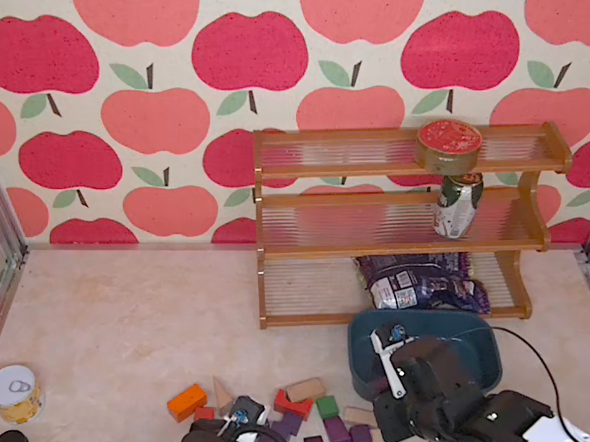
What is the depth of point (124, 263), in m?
1.22
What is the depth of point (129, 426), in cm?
98.6
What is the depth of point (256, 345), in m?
1.09
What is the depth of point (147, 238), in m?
1.26
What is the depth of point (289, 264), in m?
1.21
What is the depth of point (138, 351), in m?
1.08
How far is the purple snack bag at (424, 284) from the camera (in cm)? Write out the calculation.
Opposite edges: (367, 284), (480, 284)
Real span ~ 20.2 cm
Apparent span = 480 - 367 = 113 px
Focal length ~ 610 px
Depth = focal length * real span / apparent span = 610 * 20.2 / 113 = 109.0 cm
